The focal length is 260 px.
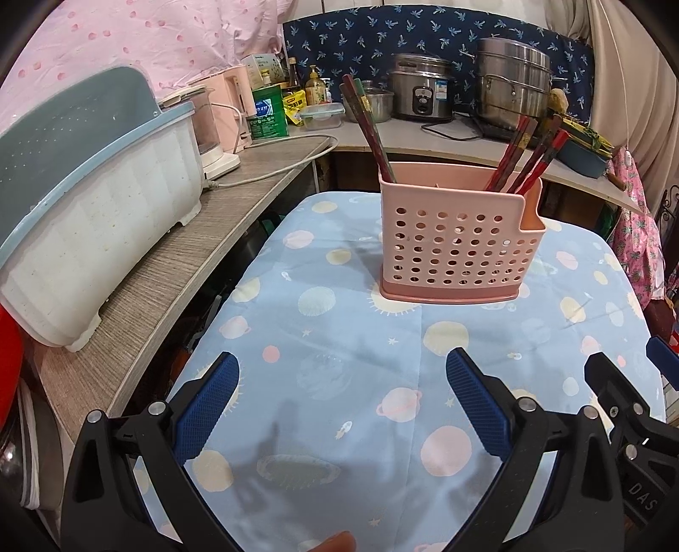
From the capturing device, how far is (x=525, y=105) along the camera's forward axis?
530mm

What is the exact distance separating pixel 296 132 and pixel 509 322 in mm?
829

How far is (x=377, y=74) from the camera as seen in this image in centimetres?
91.2

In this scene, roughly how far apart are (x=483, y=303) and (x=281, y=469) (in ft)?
0.928

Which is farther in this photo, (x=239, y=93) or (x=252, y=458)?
(x=239, y=93)

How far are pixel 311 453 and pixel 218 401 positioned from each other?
15.1 centimetres

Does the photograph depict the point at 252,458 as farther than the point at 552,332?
No

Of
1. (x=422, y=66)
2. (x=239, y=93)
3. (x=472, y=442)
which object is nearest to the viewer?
(x=472, y=442)

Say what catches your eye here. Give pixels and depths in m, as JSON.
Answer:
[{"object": "pink perforated utensil holder", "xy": [458, 241], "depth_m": 0.236}, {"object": "rice cooker", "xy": [419, 91], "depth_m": 0.689}, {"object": "blue planet-print cloth", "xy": [348, 340], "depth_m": 0.272}, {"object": "wooden counter", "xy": [178, 272], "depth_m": 0.286}]

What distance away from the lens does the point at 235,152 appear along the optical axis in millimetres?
548

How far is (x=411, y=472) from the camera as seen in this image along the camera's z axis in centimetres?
16.9

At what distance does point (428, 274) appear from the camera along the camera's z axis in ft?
0.889

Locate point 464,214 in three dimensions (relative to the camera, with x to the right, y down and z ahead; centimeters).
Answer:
(11.2, -5.5, 21.3)

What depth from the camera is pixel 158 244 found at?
337mm

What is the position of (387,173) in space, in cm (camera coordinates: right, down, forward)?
(4.4, -9.6, 23.0)

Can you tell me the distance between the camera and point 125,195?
0.740 ft

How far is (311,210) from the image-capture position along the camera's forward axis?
1.533 ft

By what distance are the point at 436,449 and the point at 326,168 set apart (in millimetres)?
795
